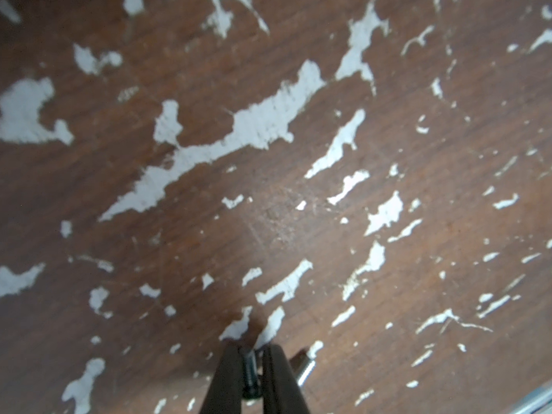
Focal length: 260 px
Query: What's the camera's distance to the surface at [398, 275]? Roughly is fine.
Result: Looks like 11 cm.
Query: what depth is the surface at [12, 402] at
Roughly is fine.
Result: Maybe 7 cm.
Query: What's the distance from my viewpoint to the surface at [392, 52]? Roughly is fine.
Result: Close to 8 cm.
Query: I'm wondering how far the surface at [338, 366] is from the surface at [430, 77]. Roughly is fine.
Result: That's roughly 11 cm.
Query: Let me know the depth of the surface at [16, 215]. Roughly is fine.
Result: The camera is 6 cm from the surface at [16, 215].
